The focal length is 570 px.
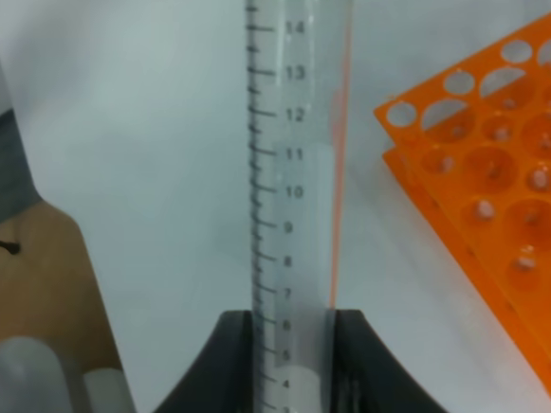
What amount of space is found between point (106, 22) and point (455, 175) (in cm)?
36.5

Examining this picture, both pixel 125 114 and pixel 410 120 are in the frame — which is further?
pixel 125 114

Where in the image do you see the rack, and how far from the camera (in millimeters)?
(500, 187), 291 millimeters

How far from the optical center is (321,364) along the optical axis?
107mm

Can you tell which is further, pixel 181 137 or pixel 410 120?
pixel 181 137

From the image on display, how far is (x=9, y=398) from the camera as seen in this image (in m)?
0.583

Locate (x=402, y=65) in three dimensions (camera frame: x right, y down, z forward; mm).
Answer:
(89, -99, 404)

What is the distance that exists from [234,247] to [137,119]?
0.482ft

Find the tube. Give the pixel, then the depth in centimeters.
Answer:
(296, 167), 9.6 centimeters

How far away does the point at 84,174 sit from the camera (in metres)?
0.451

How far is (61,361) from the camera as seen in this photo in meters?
0.602

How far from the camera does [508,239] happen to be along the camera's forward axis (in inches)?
10.95

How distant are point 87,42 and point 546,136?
391mm

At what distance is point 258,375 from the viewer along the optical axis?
108mm

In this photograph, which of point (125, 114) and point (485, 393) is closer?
point (485, 393)

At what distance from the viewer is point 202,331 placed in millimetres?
369

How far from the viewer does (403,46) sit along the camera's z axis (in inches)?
16.18

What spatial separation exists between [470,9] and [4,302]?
1.484m

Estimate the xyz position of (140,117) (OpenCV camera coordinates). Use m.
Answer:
(-0.108, -0.071, 0.460)
